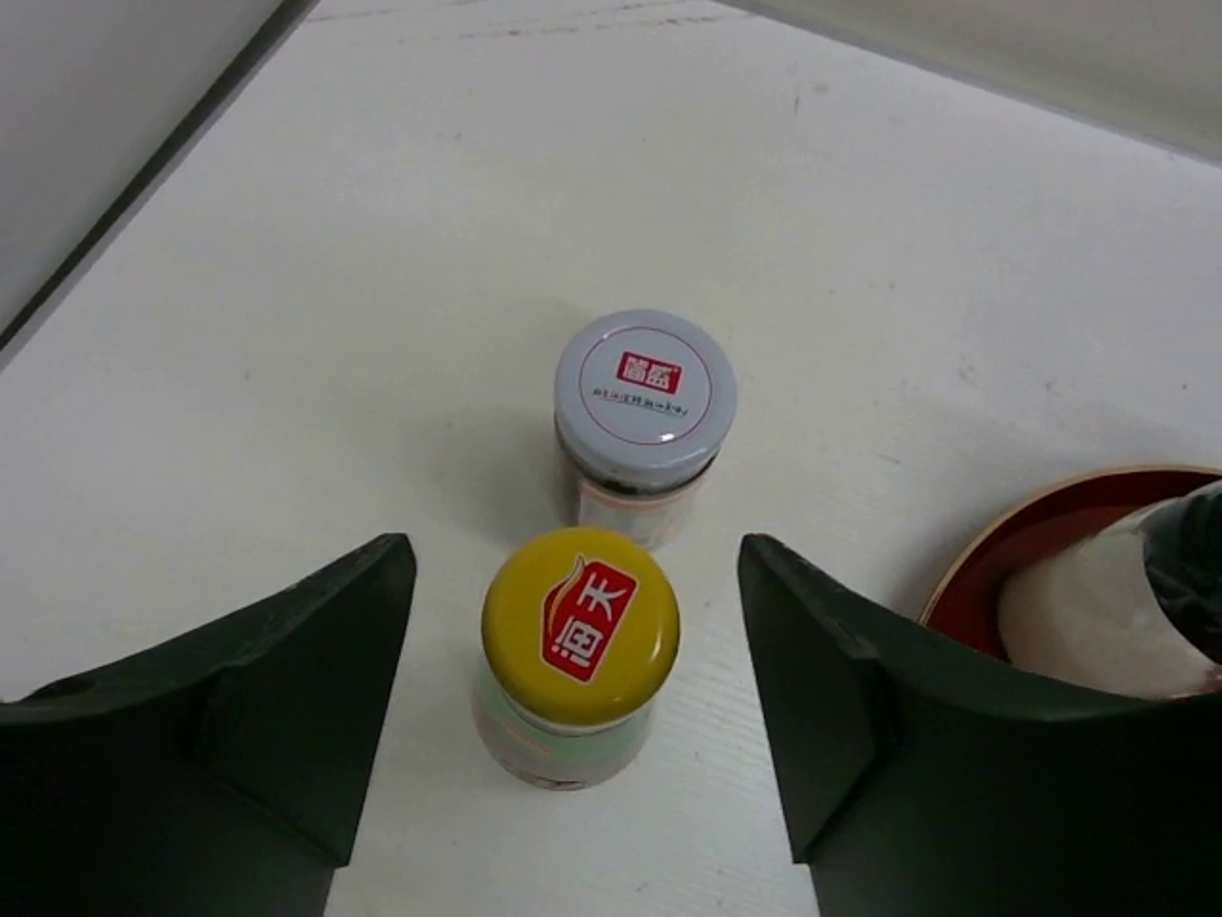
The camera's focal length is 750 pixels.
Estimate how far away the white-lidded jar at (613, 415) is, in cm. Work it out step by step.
Physical size: about 5.6 cm
Edge pixels: (554, 396), (717, 450)
Apparent size = sqrt((717 - 554)^2 + (450 - 396)^2) = 172 px
Distance from the camera = focal length * physical size / apparent size = 750 * 5.6 / 172 = 24.4 cm
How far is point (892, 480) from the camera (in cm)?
34.6
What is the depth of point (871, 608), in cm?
10.1
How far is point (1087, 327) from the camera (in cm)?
38.8
